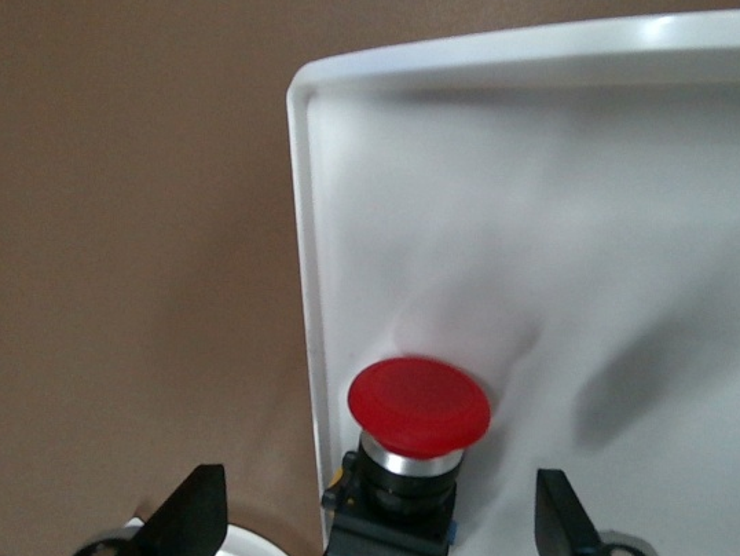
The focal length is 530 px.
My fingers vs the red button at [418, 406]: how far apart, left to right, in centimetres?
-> 1.0 cm to the right
